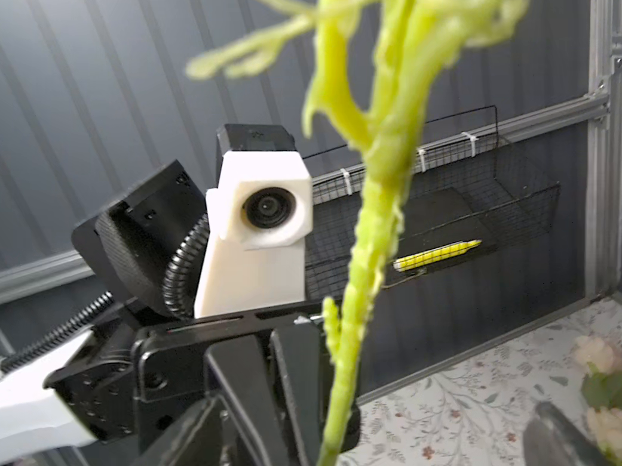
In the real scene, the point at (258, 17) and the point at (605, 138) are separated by sixty-four centimetres, point to point.
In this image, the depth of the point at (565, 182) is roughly seventy-one centimetres.
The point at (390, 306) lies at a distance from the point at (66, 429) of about fifty-six centimetres.
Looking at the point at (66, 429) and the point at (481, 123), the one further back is the point at (481, 123).
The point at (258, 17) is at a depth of fifty-four centimetres.
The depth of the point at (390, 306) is seventy-five centimetres.
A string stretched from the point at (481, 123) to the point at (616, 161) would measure twenty-nine centimetres.
